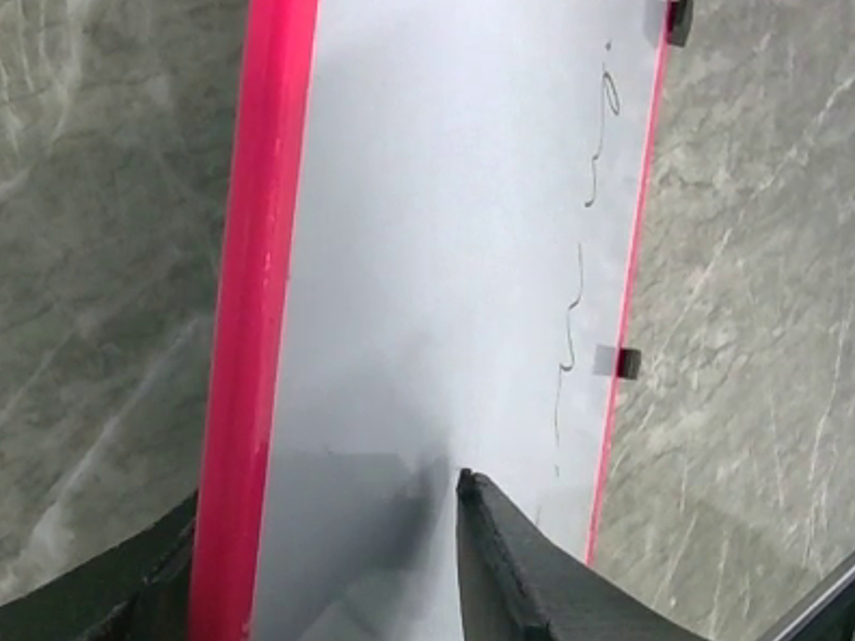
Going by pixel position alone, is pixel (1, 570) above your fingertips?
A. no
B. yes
A.

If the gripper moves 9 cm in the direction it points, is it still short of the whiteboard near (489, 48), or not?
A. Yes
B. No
B.

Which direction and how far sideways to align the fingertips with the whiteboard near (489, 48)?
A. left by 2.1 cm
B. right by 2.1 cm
B.

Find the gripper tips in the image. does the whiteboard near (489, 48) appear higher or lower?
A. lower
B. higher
B.

